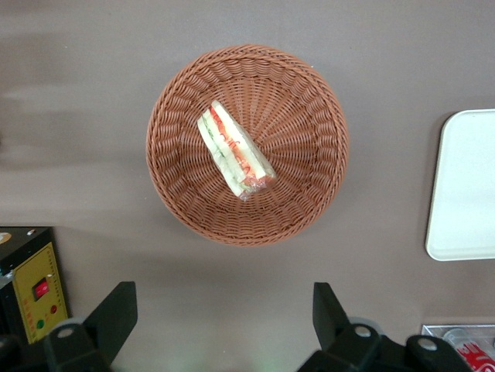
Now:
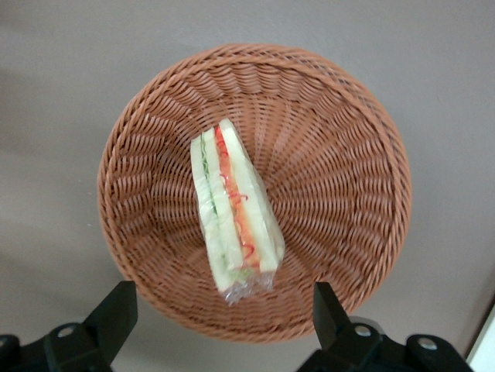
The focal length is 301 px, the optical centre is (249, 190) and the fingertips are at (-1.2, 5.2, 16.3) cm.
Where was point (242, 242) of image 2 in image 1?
[243, 166]
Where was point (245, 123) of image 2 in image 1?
[228, 100]
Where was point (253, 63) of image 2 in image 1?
[221, 61]
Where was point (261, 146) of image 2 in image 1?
[241, 111]
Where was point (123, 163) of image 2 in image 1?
[159, 147]
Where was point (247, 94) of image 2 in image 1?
[223, 81]
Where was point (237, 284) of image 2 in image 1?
[246, 190]
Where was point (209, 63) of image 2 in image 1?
[195, 69]
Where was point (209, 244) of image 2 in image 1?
[224, 174]
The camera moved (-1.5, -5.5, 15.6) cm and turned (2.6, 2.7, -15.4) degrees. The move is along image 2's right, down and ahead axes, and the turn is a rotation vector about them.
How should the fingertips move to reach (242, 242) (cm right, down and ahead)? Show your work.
Match in image 1: (243, 166)
Lens distortion: small
With the camera's turn undone = (243, 166) rotated by (-2.6, -2.7, 15.4) degrees = (234, 177)
Shift in y = 177 − 242 = -65 px
Pixels from centre = 177 − 190 = -13 px
Depth = (focal length × move down − pixels from centre × move ahead) / shift = (301 × (-5.5) − (-13) × 15.6) / (-65) = (-1655.5 − (-202.8)) / (-65) = -1452.7 / (-65) = 22.3 cm
Right of the camera = (x − centre x) × depth / focal length = (242 − 249) × 22.3 / 301 = -0.5 cm
Down from the camera = (y − centre y) × depth / focal length = (242 − 190) × 22.3 / 301 = 3.9 cm
From the fingertips = (right, down, depth) − fingertips = (-0.5, 3.9, 22.3) − (-1.2, 5.2, 16.3) = (0.7, -1.3, 6.0) cm
Between the fingers? no
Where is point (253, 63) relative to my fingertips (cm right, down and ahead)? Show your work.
Match in image 1: (221, 61)
Lens distortion: small
With the camera's turn undone = (221, 61) rotated by (-2.6, -2.7, 15.4) degrees = (240, 72)
Shift in x = 240 − 253 = -13 px
Pixels from centre = 240 − 249 = -9 px
Depth = (focal length × move right − pixels from centre × move ahead) / shift = (301 × (-1.5) − (-9) × 15.6) / (-13) = (-451.5 − (-140.4)) / (-13) = -311.1 / (-13) = 23.9 cm
Right of the camera = (x − centre x) × depth / focal length = (253 − 249) × 23.9 / 301 = 0.3 cm
Down from the camera = (y − centre y) × depth / focal length = (63 − 190) × 23.9 / 301 = -10.1 cm
From the fingertips = (right, down, depth) − fingertips = (0.3, -10.1, 23.9) − (-1.2, 5.2, 16.3) = (1.5, -15.3, 7.6) cm
Between the fingers? no
